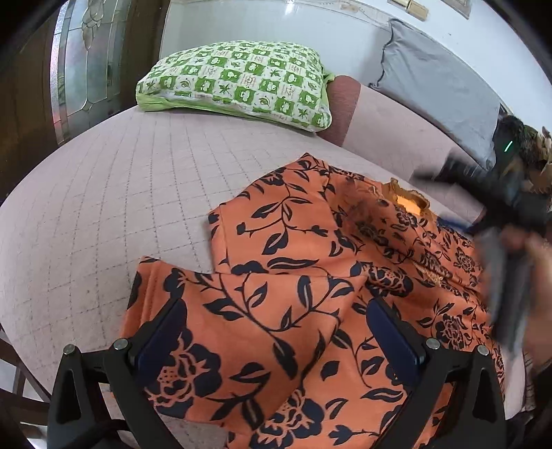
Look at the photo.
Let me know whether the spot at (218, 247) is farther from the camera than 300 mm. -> No
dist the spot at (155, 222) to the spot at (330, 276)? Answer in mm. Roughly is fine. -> 189 mm
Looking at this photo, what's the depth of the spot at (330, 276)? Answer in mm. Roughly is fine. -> 182 mm
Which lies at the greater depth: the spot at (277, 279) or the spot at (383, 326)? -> The spot at (277, 279)
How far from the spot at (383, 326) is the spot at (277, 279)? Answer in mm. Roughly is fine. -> 96 mm
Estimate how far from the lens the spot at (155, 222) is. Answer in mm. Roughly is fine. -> 209 mm
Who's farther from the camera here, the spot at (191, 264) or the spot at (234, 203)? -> The spot at (234, 203)
